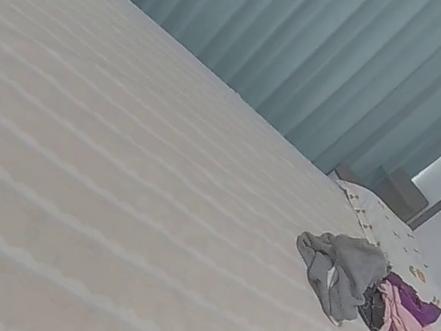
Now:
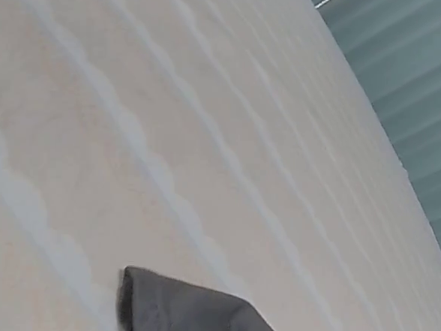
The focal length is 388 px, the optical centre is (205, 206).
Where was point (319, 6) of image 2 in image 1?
out of view
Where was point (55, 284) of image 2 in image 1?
out of view
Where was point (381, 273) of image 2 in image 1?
[188, 153]
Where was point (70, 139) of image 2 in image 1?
out of view
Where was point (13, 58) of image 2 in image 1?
out of view
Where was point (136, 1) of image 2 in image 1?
out of view
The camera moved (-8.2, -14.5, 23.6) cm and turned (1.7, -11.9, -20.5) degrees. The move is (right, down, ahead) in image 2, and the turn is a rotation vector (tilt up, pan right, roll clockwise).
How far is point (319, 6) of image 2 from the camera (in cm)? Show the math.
Match in image 1: out of view, so can't triangulate
Estimated depth ~ 129.9 cm
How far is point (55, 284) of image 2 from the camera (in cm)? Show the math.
Match in image 1: out of view, so can't triangulate
Estimated depth ~ 14.0 cm
